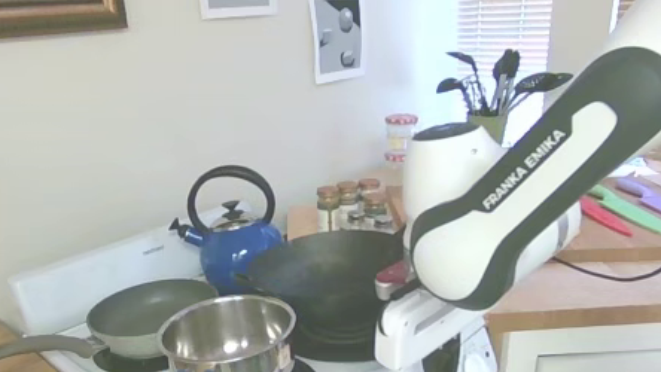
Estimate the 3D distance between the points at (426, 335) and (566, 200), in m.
0.28
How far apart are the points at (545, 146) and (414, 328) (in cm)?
28.2
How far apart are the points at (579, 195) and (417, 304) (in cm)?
24.6
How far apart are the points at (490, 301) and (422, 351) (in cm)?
18.2
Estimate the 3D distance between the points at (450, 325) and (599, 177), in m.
0.31
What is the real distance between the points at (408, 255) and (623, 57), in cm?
31.4
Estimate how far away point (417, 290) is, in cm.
64.6
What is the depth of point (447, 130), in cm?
58.1
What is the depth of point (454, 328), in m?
0.69
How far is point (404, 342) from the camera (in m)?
0.63
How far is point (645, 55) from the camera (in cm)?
36.7
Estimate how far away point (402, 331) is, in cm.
62.7
